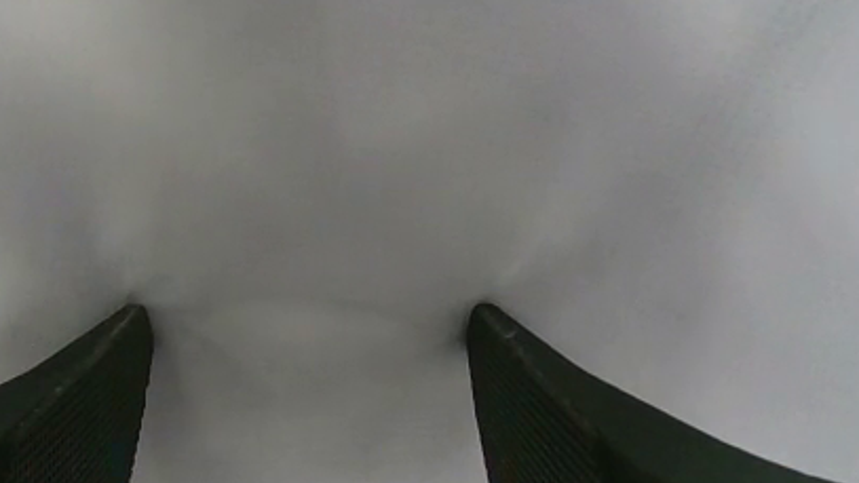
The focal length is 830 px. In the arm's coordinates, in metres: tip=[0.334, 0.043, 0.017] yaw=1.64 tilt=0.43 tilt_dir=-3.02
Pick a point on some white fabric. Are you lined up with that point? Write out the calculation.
White fabric: at (307, 26)
Where the gripper would land: (307, 320)
Offset right in the picture ≈ 0.000 m
Offset up in the picture ≈ 0.053 m
Picture right, in the arm's axes = (cos(yaw), sin(yaw)) = (cos(1.64), sin(1.64)) = (-0.069, 0.998)
Picture up, in the arm's axes = (-sin(yaw), cos(yaw)) = (-0.998, -0.069)
Move = offset right · picture right + offset up · picture up = 0.000 · (-0.069, 0.998) + 0.053 · (-0.998, -0.069) = (-0.053, -0.004) m
Goal = tip + move = (0.334, 0.043) + (-0.053, -0.004) = (0.281, 0.039) m
Distance to move = √((-0.053)² + (-0.004)²) = 0.053 m
Lined up (within 0.02 m)? 0.053 ≥ 0.02, so no
